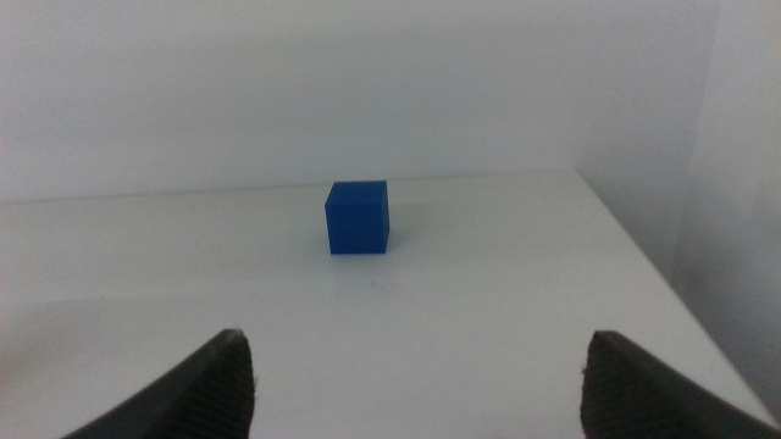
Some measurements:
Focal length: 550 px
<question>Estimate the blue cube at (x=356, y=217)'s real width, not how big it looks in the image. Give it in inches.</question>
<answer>I'd put it at 2.2 in.</answer>
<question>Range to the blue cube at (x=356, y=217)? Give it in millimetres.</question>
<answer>It's roughly 476 mm from the lens.</answer>
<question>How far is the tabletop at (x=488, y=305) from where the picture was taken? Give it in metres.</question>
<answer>That's 0.414 m.</answer>
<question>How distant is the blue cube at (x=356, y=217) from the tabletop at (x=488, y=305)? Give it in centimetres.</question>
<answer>I'd say 13.6 cm.</answer>
